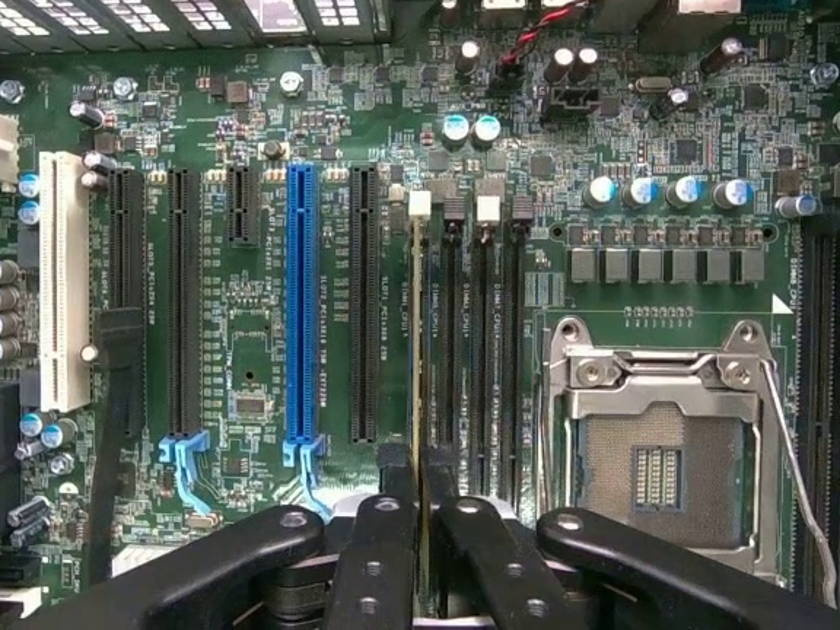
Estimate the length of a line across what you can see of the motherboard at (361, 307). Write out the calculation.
Physical size ≈ 26.4 cm
Edge pixels: (19, 316), (798, 297)
Apparent size = √((798 - 19)² + (316 - 297)²) = 779 px
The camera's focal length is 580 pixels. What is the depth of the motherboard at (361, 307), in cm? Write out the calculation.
Distance from the camera = focal length × physical size / apparent size = 580 × 26.4 / 779 = 19.7 cm
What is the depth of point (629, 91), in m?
0.186
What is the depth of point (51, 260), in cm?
18.8
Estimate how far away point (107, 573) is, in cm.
20.2
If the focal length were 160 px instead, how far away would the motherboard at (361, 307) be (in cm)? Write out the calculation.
Distance from the camera = focal length × physical size / apparent size = 160 × 26.4 / 779 = 5.4 cm
